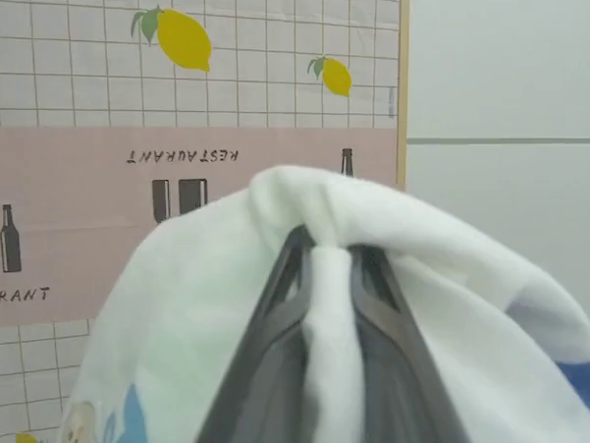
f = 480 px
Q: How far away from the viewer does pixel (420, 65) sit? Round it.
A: 104 cm
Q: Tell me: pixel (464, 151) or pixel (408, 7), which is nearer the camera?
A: pixel (408, 7)
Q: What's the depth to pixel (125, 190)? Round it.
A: 75 cm
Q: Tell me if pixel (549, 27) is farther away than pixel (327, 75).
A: yes
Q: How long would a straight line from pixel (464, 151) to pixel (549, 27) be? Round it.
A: 37 cm
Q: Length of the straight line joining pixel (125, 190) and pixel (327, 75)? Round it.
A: 38 cm
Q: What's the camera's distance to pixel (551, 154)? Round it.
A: 120 cm
